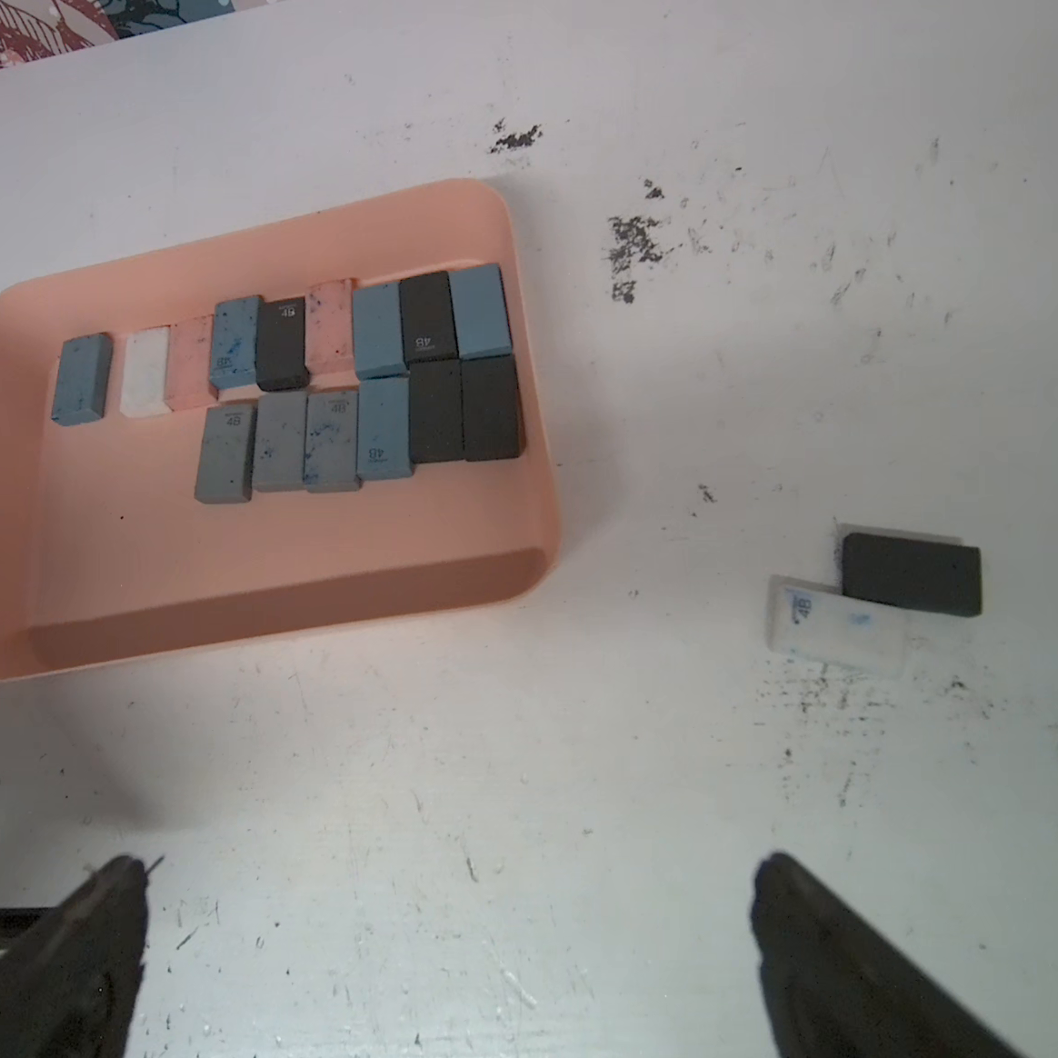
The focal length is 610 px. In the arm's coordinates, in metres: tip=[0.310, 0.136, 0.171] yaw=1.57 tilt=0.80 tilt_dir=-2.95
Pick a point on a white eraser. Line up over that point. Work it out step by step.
White eraser: pixel (840, 630)
Spot straight below the gripper: (529, 809)
Offset right in the image ≈ 0.120 m
Offset up in the image ≈ 0.063 m
Image right, in the arm's axes = (cos(yaw), sin(yaw)) = (cos(1.57), sin(1.57)) = (0.001, 1.000)
Image up, in the arm's axes = (-sin(yaw), cos(yaw)) = (-1.000, 0.001)
Move = offset right × image right + offset up × image up = 0.120 × (0.001, 1.000) + 0.063 × (-1.000, 0.001) = (-0.063, 0.120) m
Target = tip + move = (0.310, 0.136) + (-0.063, 0.120) = (0.247, 0.256) m
Length of the move = √((-0.063)² + 0.120²) = 0.136 m
Already lined up (within 0.02 m)? 0.136 ≥ 0.02, so no
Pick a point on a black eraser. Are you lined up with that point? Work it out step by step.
Black eraser: pixel (906, 573)
Spot straight below the gripper: (529, 809)
Offset right in the image ≈ 0.148 m
Offset up in the image ≈ 0.083 m
Image right, in the arm's axes = (cos(yaw), sin(yaw)) = (cos(1.57), sin(1.57)) = (0.001, 1.000)
Image up, in the arm's axes = (-sin(yaw), cos(yaw)) = (-1.000, 0.001)
Move = offset right × image right + offset up × image up = 0.148 × (0.001, 1.000) + 0.083 × (-1.000, 0.001) = (-0.083, 0.148) m
Target = tip + move = (0.310, 0.136) + (-0.083, 0.148) = (0.227, 0.284) m
Length of the move = √((-0.083)² + 0.148²) = 0.170 m
Lined up (within 0.02 m)? 0.170 ≥ 0.02, so no
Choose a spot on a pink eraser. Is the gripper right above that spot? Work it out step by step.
Pink eraser: pixel (331, 297)
Spot straight below the gripper: (529, 809)
Offset right in the image ≈ -0.093 m
Offset up in the image ≈ 0.225 m
Image right, in the arm's axes = (cos(yaw), sin(yaw)) = (cos(1.57), sin(1.57)) = (0.001, 1.000)
Image up, in the arm's axes = (-sin(yaw), cos(yaw)) = (-1.000, 0.001)
Move = offset right × image right + offset up × image up = -0.093 × (0.001, 1.000) + 0.225 × (-1.000, 0.001) = (-0.225, -0.093) m
Target = tip + move = (0.310, 0.136) + (-0.225, -0.093) = (0.085, 0.043) m
Length of the move = √((-0.225)² + (-0.093)²) = 0.243 m
Lined up (within 0.02 m)? 0.243 ≥ 0.02, so no
